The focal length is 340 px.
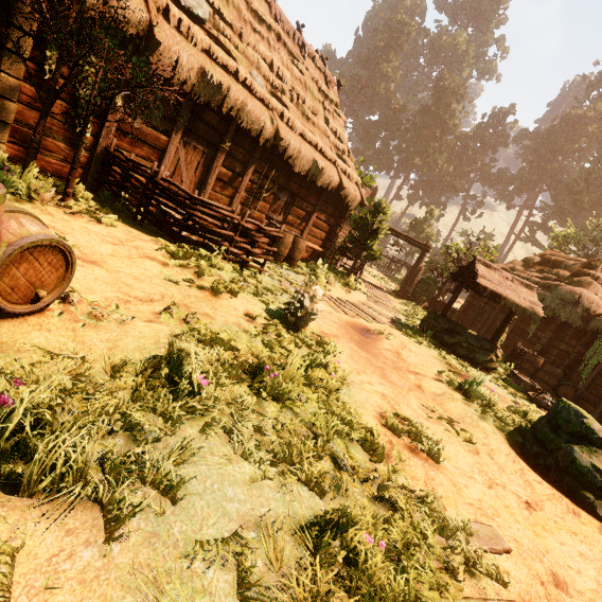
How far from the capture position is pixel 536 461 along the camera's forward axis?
4.94 m

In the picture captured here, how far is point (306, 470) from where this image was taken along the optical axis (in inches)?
92.7

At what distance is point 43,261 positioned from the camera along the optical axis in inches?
97.6

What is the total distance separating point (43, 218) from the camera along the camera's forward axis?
461cm

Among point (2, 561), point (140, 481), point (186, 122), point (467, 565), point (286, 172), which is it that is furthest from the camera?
point (286, 172)

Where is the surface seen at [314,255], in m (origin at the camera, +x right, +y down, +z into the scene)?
(0.58, -2.03, 15.36)

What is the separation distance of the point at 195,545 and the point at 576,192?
6412cm

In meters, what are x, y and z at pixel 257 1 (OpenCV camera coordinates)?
(-1.42, -9.56, 10.88)

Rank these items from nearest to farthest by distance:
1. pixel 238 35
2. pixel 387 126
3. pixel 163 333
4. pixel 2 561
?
1. pixel 2 561
2. pixel 163 333
3. pixel 238 35
4. pixel 387 126

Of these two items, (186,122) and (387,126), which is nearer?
(186,122)

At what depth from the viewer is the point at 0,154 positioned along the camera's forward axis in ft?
19.2

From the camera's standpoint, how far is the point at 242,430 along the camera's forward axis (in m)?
2.44

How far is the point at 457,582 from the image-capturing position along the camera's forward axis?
234cm

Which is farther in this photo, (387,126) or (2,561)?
(387,126)

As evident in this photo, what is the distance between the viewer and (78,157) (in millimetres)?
5464

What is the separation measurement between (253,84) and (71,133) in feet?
15.8

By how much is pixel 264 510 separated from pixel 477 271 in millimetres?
9994

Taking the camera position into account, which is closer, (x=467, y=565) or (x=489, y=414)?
(x=467, y=565)

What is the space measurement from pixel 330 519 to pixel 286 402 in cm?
100

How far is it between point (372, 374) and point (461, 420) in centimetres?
156

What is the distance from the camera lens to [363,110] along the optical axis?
6286cm

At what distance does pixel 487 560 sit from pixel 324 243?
13.6 metres

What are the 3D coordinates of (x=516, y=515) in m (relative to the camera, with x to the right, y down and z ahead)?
(2.36, 2.36, 3.76)
